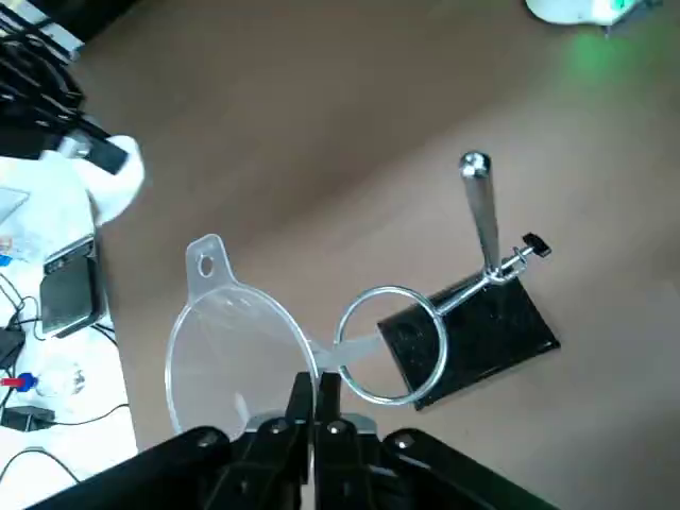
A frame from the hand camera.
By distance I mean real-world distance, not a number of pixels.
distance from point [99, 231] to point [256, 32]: 54.2 centimeters
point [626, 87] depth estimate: 57.4 centimeters
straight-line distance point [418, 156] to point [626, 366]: 40.7 centimeters
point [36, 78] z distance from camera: 26.7 centimeters
